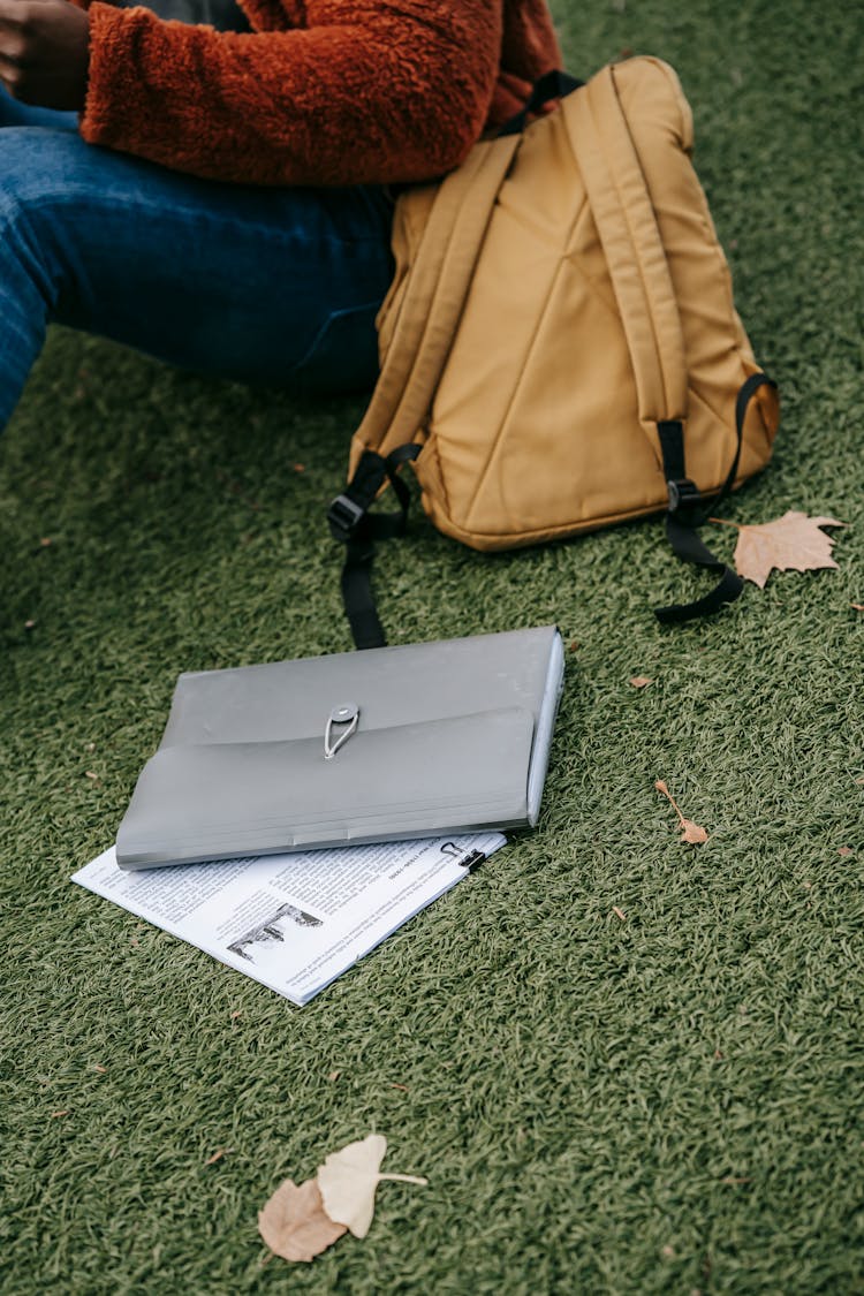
distance from camera to the folder flap at pixel [331, 789]? Answer in m. Answer in a sentence.
The camera sees the folder flap at pixel [331, 789] at a depth of 1.33m.

distance from camera to the black webbing strap at pixel [698, 510]? Answer in m. Answer in a sentence.
The camera sees the black webbing strap at pixel [698, 510] at a depth of 1.52m.

distance from camera to the backpack shoulder strap at pixel [644, 308]? Answer in m. Answer in a sentence.
The camera sees the backpack shoulder strap at pixel [644, 308] at a depth of 1.47m.

distance from camera to the newspaper page? Answer in m. Answer in a sentence.
The camera sees the newspaper page at a depth of 1.31m.

distance from camera to the gray document folder? Answer in m. Answer in a sentence.
The camera sees the gray document folder at a depth of 1.36m.

